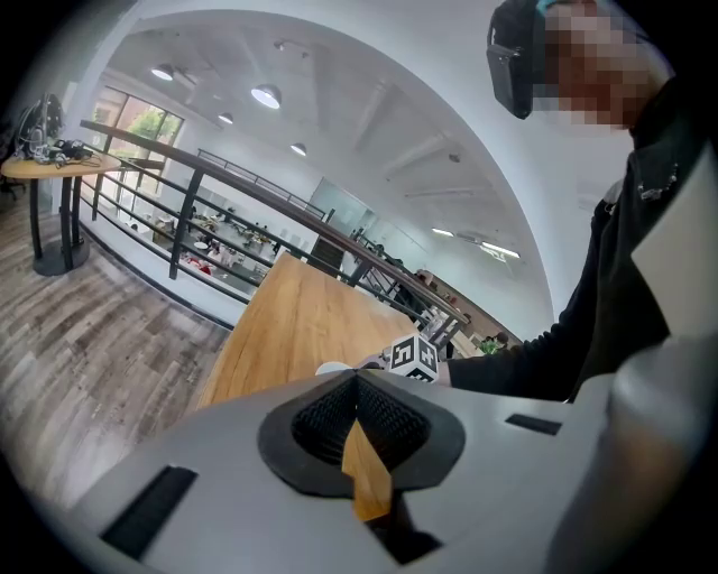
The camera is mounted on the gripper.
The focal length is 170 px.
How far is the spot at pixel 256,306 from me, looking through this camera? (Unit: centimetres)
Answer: 42.2 cm
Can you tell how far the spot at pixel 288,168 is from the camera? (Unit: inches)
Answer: 166.6 in
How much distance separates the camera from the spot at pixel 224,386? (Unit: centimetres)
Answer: 22.1 cm
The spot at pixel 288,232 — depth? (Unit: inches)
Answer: 196.6 in
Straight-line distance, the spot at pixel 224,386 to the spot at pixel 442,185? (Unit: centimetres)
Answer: 454.3 cm
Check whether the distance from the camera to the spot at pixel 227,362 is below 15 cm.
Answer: nope
